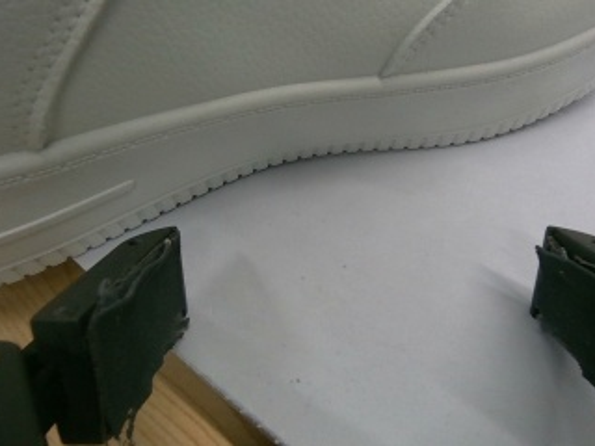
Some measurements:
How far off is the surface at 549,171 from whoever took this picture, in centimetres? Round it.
13 centimetres

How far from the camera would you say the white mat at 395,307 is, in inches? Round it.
4 inches

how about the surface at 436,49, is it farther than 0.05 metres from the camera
yes

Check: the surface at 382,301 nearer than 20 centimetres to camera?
yes

